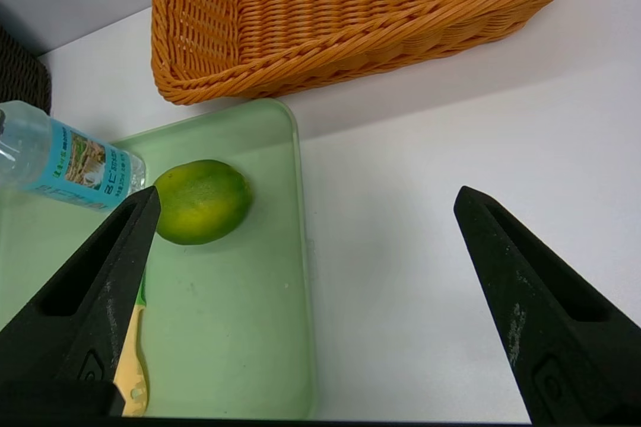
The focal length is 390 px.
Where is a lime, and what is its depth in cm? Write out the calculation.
Location: (205, 190)
Opposite edges: (201, 160), (206, 242)
Size in the image = √((206 - 201)² + (242 - 160)²) = 82 px
Actual size ≈ 6.3 cm
Depth = focal length × actual size / size in the image = 390 × 6.3 / 82 = 30.0 cm
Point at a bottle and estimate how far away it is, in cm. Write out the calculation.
Location: (22, 152)
Opposite edges: (15, 187), (34, 106)
Size in the image = √((34 - 15)² + (187 - 106)²) = 83 px
Actual size ≈ 6.0 cm
Depth = focal length × actual size / size in the image = 390 × 6.0 / 83 = 28.2 cm
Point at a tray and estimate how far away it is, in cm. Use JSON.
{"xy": [228, 344], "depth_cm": 30.9}
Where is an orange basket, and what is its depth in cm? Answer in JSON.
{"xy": [238, 48], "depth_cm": 35.7}
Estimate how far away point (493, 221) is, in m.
0.102
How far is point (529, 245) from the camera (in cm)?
9.5
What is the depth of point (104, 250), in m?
0.097
